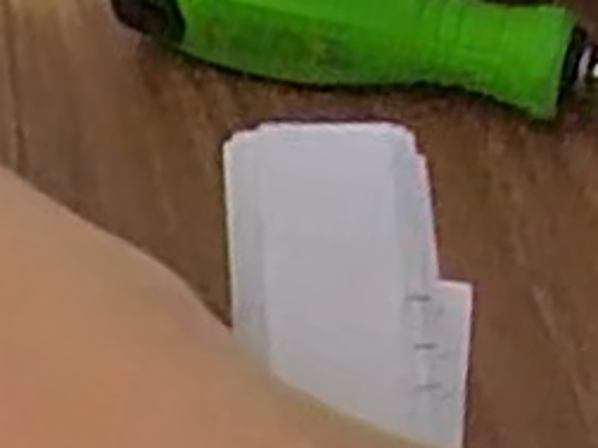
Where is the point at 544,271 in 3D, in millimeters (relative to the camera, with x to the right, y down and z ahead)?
(45, 9, 283)

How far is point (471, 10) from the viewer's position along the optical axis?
0.301 metres

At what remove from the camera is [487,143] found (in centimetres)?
30.7

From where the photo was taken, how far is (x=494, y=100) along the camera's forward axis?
31.0 cm

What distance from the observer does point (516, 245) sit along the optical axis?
0.288m

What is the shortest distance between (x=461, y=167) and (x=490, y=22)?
0.029 meters

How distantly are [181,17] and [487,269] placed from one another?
82 mm

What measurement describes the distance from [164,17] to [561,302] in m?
0.101

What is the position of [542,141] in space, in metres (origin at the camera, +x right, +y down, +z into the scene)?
(0.048, -0.016, 0.306)

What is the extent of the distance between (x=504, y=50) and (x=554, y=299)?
0.173 feet

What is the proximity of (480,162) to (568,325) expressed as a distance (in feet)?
0.144

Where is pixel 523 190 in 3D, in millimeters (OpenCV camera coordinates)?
(43, -6, 297)

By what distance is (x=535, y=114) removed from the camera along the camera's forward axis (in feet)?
1.013

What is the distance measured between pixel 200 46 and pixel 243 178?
0.436ft

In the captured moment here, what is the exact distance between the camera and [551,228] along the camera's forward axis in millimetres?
290

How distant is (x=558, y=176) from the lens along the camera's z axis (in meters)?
0.299

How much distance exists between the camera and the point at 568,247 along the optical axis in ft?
0.939

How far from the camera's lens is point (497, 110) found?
311 mm
